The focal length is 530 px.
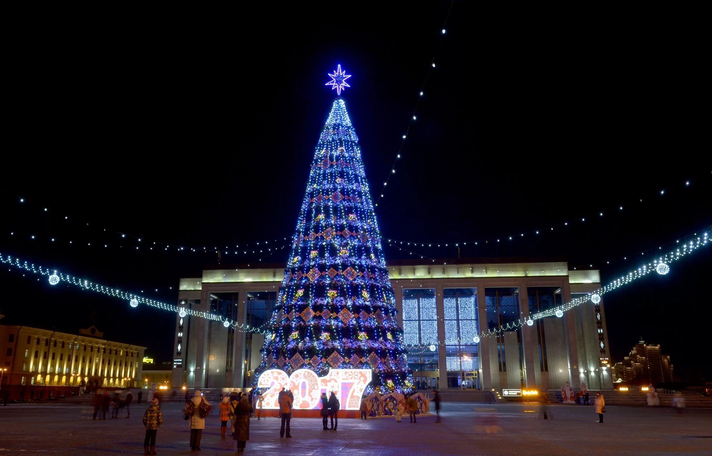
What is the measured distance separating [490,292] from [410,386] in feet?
107

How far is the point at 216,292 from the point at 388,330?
35308 mm

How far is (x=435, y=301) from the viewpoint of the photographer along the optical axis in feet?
177

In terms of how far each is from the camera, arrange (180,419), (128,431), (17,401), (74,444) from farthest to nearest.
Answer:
(17,401)
(180,419)
(128,431)
(74,444)

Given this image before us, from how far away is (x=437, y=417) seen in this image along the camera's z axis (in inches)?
884

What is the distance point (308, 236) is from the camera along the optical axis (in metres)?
25.0

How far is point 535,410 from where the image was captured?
31.9 metres

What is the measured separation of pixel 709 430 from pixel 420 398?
11.5 metres

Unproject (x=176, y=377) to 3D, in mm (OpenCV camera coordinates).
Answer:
(-18166, 15112, 53176)

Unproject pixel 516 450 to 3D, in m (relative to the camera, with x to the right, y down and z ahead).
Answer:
(3.53, 4.89, 11.78)

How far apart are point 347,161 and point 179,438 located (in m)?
15.6

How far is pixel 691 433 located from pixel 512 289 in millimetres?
38909

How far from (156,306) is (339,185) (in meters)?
15.1

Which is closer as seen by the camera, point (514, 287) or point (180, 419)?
point (180, 419)

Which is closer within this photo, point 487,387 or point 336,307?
point 336,307

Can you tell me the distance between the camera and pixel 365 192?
2597cm

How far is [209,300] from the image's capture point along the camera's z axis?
55.3 metres

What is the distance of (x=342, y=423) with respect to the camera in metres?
19.9

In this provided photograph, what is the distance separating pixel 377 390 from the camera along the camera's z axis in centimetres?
2332

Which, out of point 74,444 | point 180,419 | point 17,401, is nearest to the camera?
point 74,444

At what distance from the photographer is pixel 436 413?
26068 mm

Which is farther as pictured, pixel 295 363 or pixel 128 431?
pixel 295 363

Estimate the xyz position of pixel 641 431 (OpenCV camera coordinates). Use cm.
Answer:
(892, 638, 1693)
